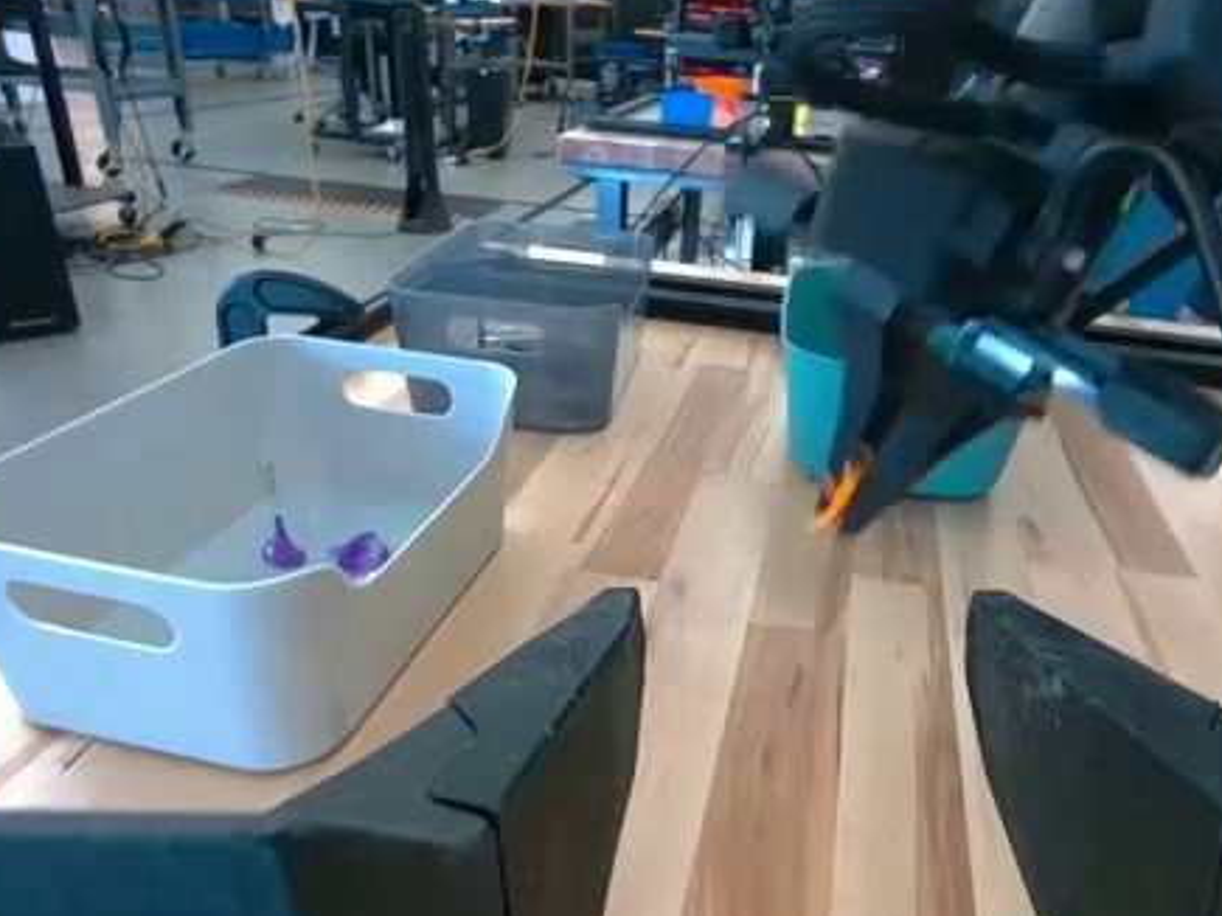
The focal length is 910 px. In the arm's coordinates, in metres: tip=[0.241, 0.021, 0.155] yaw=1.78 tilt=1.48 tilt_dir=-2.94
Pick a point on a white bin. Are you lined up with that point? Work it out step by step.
White bin: pixel (184, 653)
Spot straight below the gripper: below the image
Gap right in the image ≈ -0.172 m
Gap up in the image ≈ 0.137 m
Image right, in the arm's axes = (cos(yaw), sin(yaw)) = (cos(1.78), sin(1.78)) = (-0.208, 0.978)
Image up, in the arm's axes = (-sin(yaw), cos(yaw)) = (-0.978, -0.208)
Move = gap right × image right + gap up × image up = -0.172 × (-0.208, 0.978) + 0.137 × (-0.978, -0.208) = (-0.098, -0.197) m
Target = tip + move = (0.241, 0.021) + (-0.098, -0.197) = (0.143, -0.176) m
Length of the move = √((-0.098)² + (-0.197)²) = 0.220 m
Lined up (within 0.02 m)? 0.220 ≥ 0.02, so no
